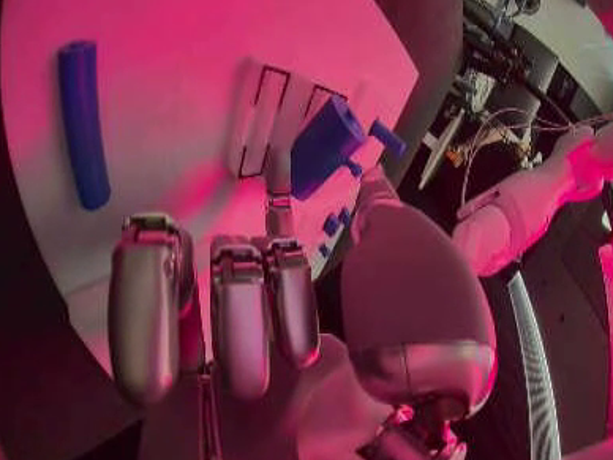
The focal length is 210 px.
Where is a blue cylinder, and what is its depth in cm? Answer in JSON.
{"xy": [332, 135], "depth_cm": 12.1}
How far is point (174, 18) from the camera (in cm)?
5.8
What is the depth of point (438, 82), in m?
0.399
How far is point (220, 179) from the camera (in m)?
0.123
